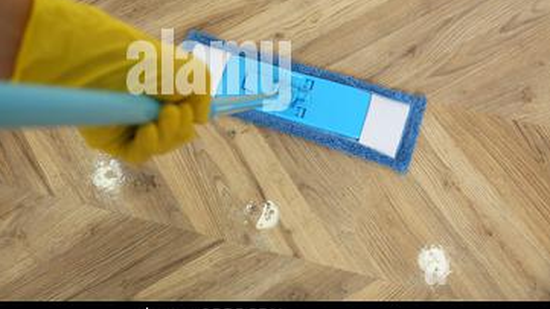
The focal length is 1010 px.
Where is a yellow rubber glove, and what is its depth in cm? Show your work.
Location: (104, 67)
Endpoints: (31, 12), (189, 139)
Apparent span = √((189 − 31)² + (139 − 12)²) = 203 px
True span ≈ 22.3 cm
Distance from the camera = focal length × true span / apparent span = 1010 × 22.3 / 203 = 111.0 cm
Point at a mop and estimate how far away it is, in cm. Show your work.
Location: (317, 104)
Endpoints: (183, 46), (415, 140)
Apparent span = √((415 − 183)² + (140 − 46)²) = 250 px
True span ≈ 39.9 cm
Distance from the camera = focal length × true span / apparent span = 1010 × 39.9 / 250 = 161.2 cm
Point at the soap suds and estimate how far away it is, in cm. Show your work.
Location: (434, 265)
Endpoints: (428, 247), (439, 283)
Apparent span = √((439 − 428)² + (283 − 247)²) = 38 px
True span ≈ 5.8 cm
Distance from the camera = focal length × true span / apparent span = 1010 × 5.8 / 38 = 154.2 cm
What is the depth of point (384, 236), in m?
1.559
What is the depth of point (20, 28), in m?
1.088
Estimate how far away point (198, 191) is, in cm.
159.4
